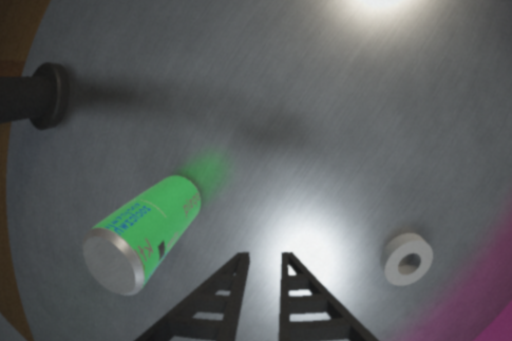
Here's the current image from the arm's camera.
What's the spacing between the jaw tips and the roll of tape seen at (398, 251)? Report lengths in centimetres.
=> My estimate: 21.3 centimetres.
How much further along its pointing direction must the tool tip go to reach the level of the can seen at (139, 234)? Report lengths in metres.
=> About 0.041 metres, forward only.
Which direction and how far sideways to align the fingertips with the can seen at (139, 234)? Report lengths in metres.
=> Roughly 0.087 metres left for the can seen at (139, 234).
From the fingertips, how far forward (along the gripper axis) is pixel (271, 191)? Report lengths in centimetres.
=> 15.7 centimetres from the fingertips.
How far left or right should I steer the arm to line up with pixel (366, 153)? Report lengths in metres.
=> 0.090 metres right, roughly.
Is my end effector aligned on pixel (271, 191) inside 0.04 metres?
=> Yes.
